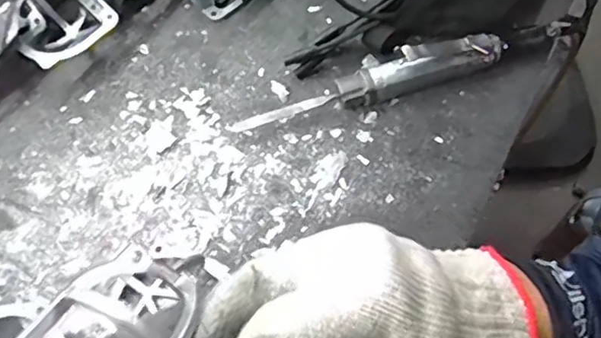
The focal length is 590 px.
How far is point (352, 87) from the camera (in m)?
0.504
